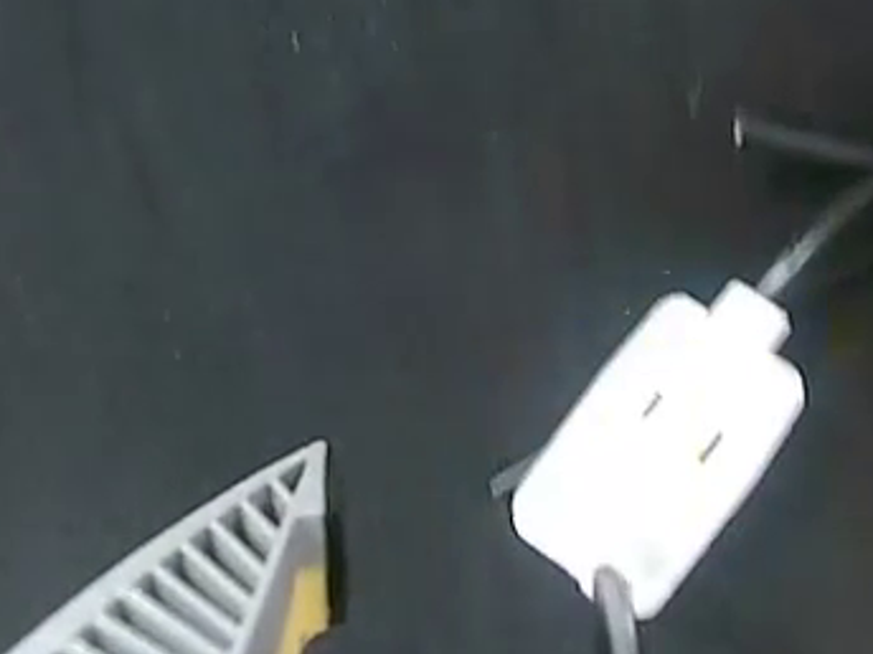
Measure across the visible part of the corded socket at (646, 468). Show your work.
Actual span ≈ 5.9 cm
Edge pixels: (567, 572), (773, 302)
Span in the image = √((773 − 567)² + (572 − 302)²) = 340 px
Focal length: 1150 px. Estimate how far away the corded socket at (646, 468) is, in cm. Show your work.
Depth = focal length × actual span ÷ span in the image = 1150 × 5.9 ÷ 340 = 20.0 cm
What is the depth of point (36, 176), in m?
0.233
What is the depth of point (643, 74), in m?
0.219
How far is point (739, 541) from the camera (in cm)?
21.1
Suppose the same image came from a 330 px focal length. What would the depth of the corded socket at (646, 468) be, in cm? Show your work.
Depth = focal length × actual span ÷ span in the image = 330 × 5.9 ÷ 340 = 5.7 cm
